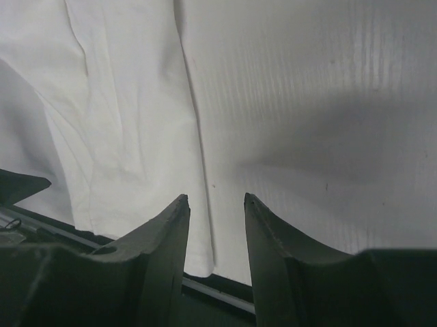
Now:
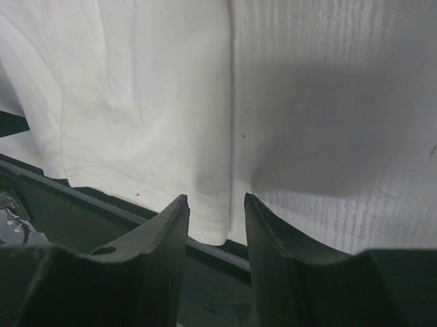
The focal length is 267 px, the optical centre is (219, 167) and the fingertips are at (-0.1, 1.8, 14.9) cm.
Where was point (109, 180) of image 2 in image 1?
[123, 228]
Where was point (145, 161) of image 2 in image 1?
[149, 209]
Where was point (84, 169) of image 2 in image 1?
[104, 219]
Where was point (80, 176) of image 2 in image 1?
[101, 225]
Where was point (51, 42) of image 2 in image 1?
[88, 129]
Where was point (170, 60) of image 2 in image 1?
[162, 137]
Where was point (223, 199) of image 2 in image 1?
[205, 236]
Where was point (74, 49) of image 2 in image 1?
[102, 133]
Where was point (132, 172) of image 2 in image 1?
[139, 220]
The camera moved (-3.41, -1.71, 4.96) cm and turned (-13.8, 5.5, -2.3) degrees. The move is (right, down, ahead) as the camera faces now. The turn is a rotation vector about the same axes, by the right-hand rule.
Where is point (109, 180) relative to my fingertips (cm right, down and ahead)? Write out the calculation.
In image 1: (123, 228)
Lens distortion: small
With the camera's turn undone = (123, 228) rotated by (13.8, -5.5, 2.3) degrees = (94, 159)
Parallax in y = 159 - 180 = -21 px
Pixels from centre = 159 - 167 = -8 px
Depth = (focal length * move down - pixels from centre * move ahead) / parallax = (267 * (-1.71) - (-8) * 4.96) / (-21) = (-456.57 - (-39.68)) / (-21) = -416.89 / (-21) = 19.9 cm
Right of the camera = (x - centre x) * depth / focal length = (109 - 219) * 19.9 / 267 = -8.2 cm
Down from the camera = (y - centre y) * depth / focal length = (180 - 167) * 19.9 / 267 = 1.0 cm
Offset = (right, down, depth) - fingertips = (-8.2, 1.0, 19.9) - (-0.1, 1.8, 14.9) = (-8.1, -0.8, 5.0) cm
Between the fingers? no
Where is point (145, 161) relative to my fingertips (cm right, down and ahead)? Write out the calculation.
In image 1: (149, 209)
Lens distortion: small
With the camera's turn undone = (149, 209) rotated by (13.8, -5.5, 2.3) degrees = (121, 141)
Parallax in x = 121 - 145 = -24 px
Pixels from centre = 121 - 219 = -98 px
Depth = (focal length * move right - pixels from centre * move ahead) / parallax = (267 * (-3.41) - (-98) * 4.96) / (-24) = (-910.47 - (-486.08)) / (-24) = -424.39 / (-24) = 17.7 cm
Right of the camera = (x - centre x) * depth / focal length = (145 - 219) * 17.7 / 267 = -4.9 cm
Down from the camera = (y - centre y) * depth / focal length = (161 - 167) * 17.7 / 267 = -0.4 cm
Offset = (right, down, depth) - fingertips = (-4.9, -0.4, 17.7) - (-0.1, 1.8, 14.9) = (-4.8, -2.2, 2.8) cm
Between the fingers? no
